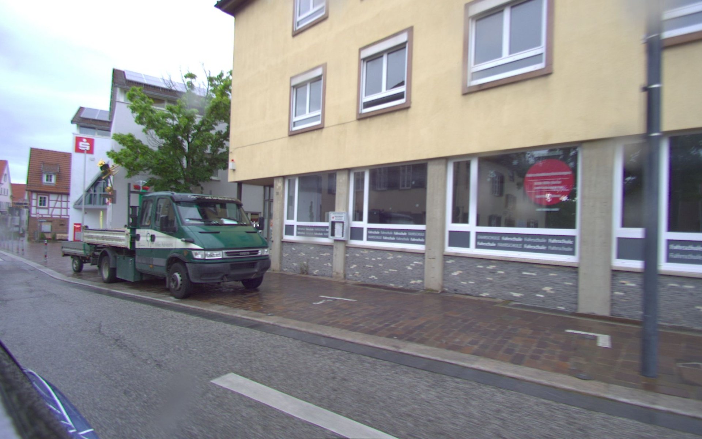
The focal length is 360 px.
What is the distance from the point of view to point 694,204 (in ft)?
32.9

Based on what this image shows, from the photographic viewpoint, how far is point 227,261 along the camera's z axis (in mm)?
7245

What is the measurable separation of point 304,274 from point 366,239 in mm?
2654

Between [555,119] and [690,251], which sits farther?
[555,119]

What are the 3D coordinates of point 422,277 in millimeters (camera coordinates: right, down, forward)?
(1804, 1351, 8566)

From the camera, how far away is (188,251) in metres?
7.11

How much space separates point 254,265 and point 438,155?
4719 mm

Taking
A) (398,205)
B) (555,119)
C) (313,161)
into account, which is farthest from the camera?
(398,205)

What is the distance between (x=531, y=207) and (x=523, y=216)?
368mm

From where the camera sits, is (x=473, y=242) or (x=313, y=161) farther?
(x=313, y=161)

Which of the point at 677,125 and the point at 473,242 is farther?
the point at 473,242

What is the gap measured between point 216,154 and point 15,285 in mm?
12321

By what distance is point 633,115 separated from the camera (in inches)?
229

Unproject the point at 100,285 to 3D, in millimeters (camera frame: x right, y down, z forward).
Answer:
(-6431, 1709, 9572)

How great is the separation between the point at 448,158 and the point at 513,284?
296 centimetres

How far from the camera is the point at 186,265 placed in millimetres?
7200

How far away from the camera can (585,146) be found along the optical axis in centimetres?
635

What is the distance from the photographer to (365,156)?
9796 millimetres

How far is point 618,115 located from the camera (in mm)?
6008

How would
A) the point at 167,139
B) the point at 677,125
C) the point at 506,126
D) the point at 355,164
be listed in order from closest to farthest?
the point at 677,125, the point at 506,126, the point at 355,164, the point at 167,139

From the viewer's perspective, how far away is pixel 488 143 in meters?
7.44

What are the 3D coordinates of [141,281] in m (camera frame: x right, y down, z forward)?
(-5.03, 1.51, 8.97)

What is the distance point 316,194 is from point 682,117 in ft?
33.7
